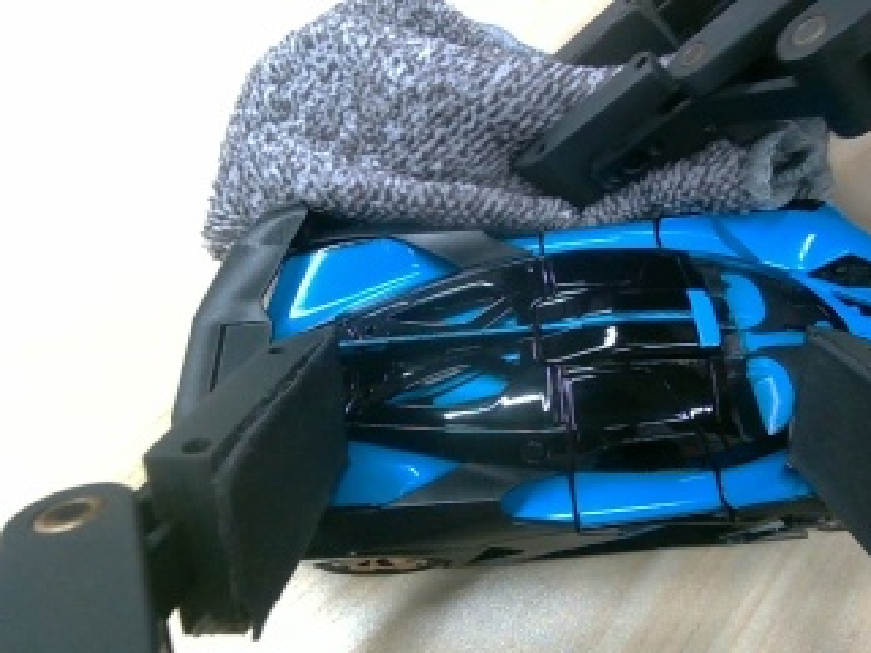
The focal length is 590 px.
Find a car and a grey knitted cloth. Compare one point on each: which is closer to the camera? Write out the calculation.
Car: at (570, 360), depth ≈ 10.7 cm
Grey knitted cloth: at (398, 102), depth ≈ 12.8 cm
Depths: 10.7 < 12.8
Closer to the camera: car
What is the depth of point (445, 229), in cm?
12.3
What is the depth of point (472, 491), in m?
0.100
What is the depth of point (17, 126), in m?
0.182
